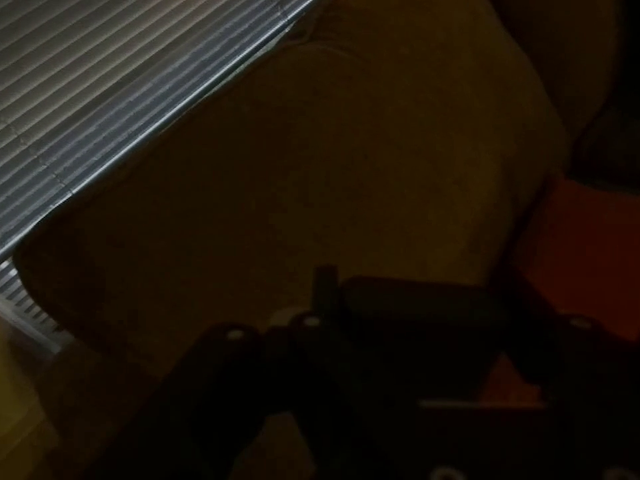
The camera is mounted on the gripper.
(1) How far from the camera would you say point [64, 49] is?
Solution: 69.2 cm.
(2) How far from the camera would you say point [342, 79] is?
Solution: 54.8 cm.
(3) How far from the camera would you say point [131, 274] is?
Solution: 45.5 cm.
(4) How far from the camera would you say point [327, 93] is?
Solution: 53.5 cm.
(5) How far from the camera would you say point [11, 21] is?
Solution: 63.5 cm.
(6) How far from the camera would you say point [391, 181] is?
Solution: 55.5 cm.
